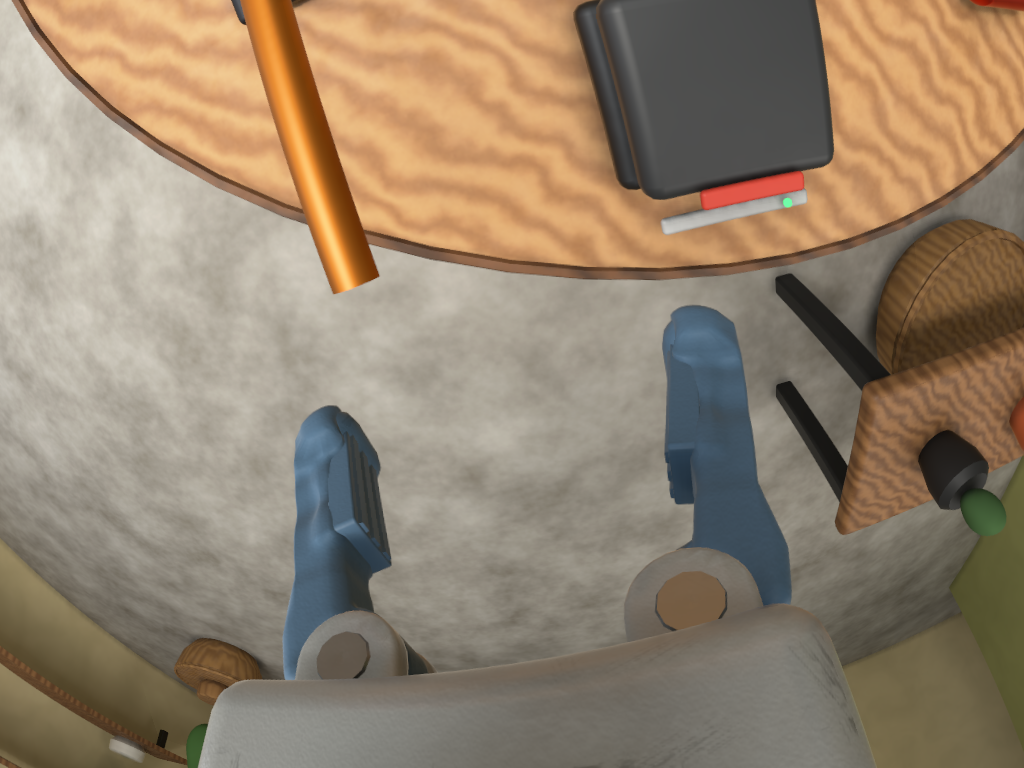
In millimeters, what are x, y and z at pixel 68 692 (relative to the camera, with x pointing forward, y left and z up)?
(2215, 3046, -2118)

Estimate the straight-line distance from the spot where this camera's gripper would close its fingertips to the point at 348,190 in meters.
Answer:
0.127

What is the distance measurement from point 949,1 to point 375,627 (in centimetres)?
65.1

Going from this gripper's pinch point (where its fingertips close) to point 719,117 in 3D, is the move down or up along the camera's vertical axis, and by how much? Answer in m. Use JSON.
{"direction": "up", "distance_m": 0.191}

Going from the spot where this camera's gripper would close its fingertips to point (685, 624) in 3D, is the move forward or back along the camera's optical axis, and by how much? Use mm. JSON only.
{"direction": "back", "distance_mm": 66}

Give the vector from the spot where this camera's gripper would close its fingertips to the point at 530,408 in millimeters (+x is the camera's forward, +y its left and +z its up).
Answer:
(1470, -57, -73)

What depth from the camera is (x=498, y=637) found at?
2492 mm

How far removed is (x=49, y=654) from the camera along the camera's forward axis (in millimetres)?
2204

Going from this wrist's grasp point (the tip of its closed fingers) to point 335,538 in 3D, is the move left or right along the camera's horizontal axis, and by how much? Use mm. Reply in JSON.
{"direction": "left", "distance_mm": 32}

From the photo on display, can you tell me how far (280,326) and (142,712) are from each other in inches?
146.99

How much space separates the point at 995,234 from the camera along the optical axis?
0.991 m

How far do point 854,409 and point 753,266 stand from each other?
158.8cm

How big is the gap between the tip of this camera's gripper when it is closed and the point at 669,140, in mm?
292

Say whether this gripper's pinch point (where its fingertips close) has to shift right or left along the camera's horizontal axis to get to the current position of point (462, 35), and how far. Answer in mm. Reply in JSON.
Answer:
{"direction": "left", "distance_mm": 38}

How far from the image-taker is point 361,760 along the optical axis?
4.0cm

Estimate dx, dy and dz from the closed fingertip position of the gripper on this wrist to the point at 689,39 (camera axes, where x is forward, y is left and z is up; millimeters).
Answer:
(162, -120, 234)

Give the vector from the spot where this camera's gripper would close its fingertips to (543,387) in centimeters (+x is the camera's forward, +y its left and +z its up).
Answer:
(142.4, -9.4, -0.8)

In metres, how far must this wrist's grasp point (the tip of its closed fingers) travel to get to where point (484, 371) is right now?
1.386

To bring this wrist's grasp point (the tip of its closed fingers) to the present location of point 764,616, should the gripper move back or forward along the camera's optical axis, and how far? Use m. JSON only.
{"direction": "back", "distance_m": 0.081}

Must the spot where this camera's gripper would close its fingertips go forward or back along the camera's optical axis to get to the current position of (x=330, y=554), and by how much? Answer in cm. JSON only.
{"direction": "back", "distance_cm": 3.5}
